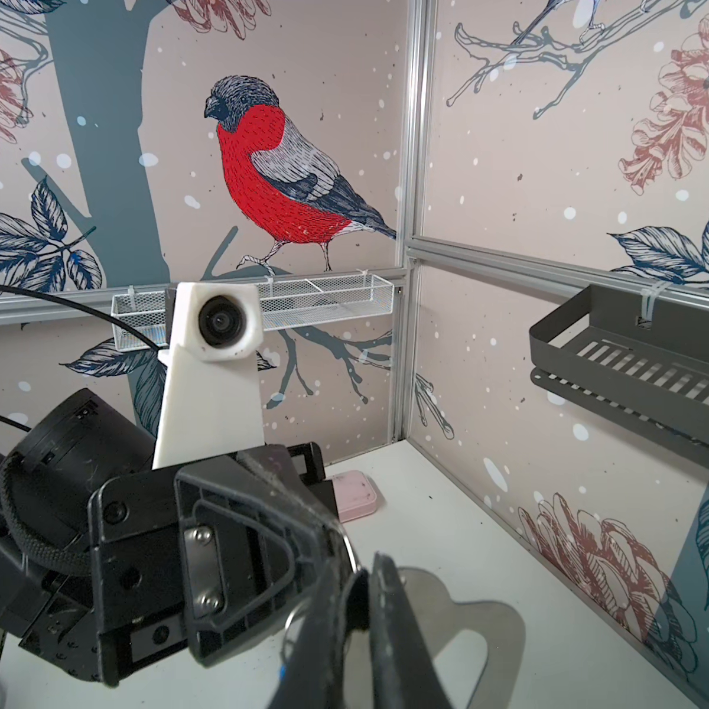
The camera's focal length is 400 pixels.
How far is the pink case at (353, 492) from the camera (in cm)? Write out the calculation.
Physical size ≈ 8.6 cm
Opposite edges: (347, 471), (361, 516)
Size in pixels = √((361 - 347)² + (516 - 471)²) = 47 px
Distance from the camera = focal length · physical size / size in pixels = 400 · 8.6 / 47 = 73.2 cm
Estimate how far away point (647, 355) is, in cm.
44.0
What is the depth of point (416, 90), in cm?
72.3
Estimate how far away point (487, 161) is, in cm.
64.9
